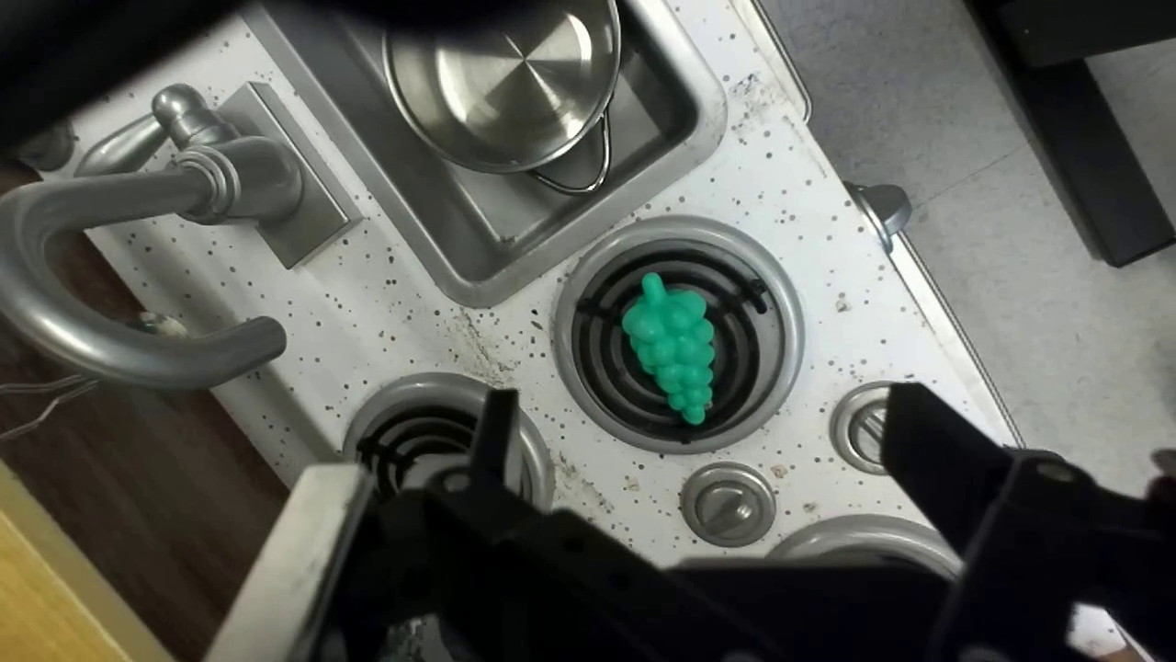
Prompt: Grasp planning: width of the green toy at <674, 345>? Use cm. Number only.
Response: 4.0

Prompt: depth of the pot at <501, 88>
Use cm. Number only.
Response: 38.1

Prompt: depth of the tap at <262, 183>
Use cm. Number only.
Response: 34.3

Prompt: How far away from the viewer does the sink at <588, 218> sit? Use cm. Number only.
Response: 37.3

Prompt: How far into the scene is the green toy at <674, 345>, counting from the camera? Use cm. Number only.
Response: 33.1

